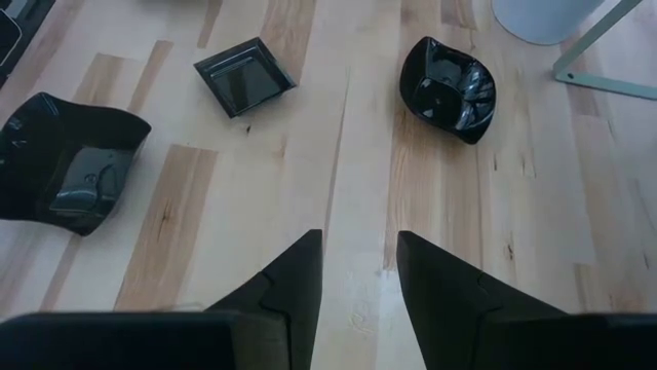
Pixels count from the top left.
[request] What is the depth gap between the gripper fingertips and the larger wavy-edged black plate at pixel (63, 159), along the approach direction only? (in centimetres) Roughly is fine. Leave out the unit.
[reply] 13
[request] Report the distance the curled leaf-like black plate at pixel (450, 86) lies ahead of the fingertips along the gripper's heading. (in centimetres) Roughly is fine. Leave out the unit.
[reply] 21
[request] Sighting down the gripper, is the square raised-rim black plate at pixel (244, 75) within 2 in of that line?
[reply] No.
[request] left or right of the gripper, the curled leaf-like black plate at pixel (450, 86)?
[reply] right
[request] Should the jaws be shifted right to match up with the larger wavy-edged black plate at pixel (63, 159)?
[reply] No.
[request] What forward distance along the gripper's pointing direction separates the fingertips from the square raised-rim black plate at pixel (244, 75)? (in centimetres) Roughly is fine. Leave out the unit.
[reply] 21
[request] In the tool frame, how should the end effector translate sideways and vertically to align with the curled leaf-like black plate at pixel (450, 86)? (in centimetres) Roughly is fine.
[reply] right by 10, up by 4
